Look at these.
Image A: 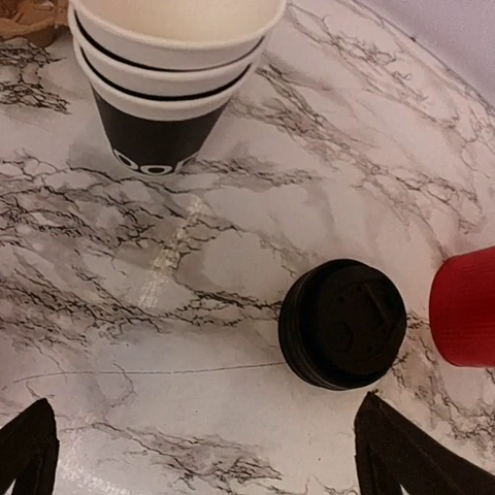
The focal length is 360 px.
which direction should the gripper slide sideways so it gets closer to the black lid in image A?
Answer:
right
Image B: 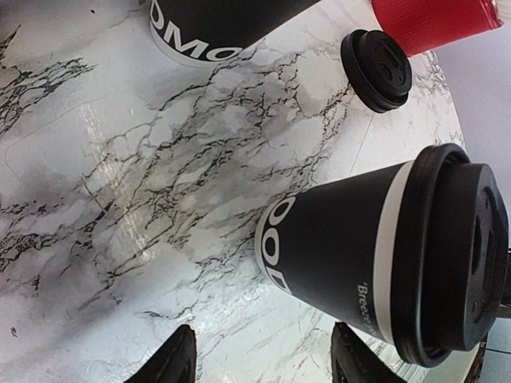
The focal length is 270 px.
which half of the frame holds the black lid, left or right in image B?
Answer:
right
